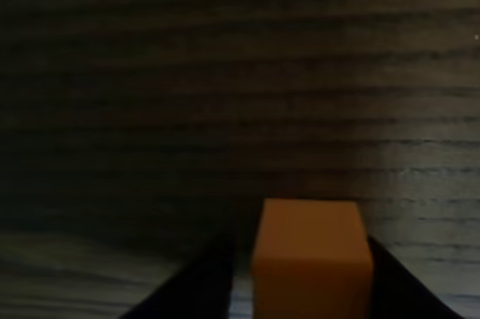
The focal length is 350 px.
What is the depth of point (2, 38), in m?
0.090
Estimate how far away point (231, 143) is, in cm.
9.5
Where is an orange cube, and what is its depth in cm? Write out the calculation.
Pixel: (313, 268)
Endpoints: (252, 259), (371, 259)
Apparent size = 371 − 252 = 119 px
Actual size ≈ 2.5 cm
Distance = focal length × actual size ÷ apparent size = 350 × 2.5 ÷ 119 = 7.4 cm
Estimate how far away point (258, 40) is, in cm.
8.7
